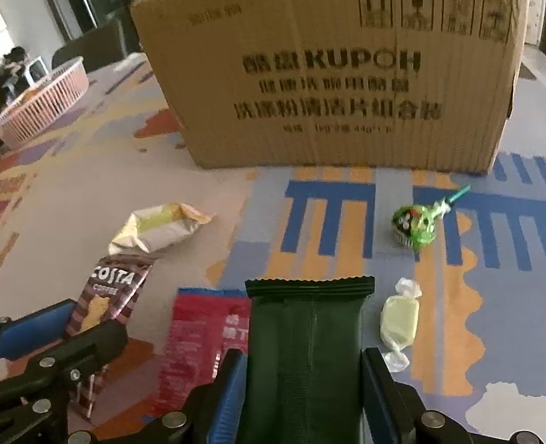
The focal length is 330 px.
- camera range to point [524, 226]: 17.1 cm
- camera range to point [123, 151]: 34.0 cm
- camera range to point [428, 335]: 14.4 cm
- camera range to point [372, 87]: 17.8 cm
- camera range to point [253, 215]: 22.4 cm
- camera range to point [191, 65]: 19.2 cm
